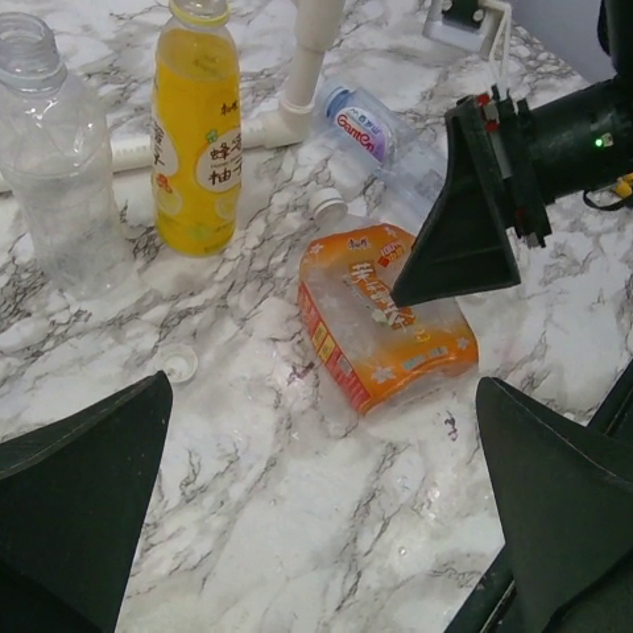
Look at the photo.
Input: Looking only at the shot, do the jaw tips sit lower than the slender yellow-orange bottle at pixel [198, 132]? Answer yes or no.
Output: Yes.
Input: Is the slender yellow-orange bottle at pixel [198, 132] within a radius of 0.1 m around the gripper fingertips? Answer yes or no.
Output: No.
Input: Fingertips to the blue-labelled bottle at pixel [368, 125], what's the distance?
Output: Around 39.4 cm.
